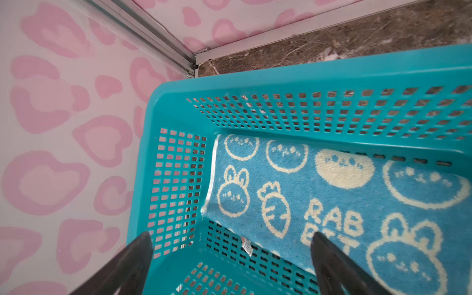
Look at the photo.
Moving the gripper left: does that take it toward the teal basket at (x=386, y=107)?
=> no
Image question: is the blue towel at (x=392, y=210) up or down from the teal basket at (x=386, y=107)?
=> down
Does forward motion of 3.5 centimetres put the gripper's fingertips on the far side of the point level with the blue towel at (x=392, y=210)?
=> no
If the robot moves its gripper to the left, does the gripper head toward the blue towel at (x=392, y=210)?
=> no
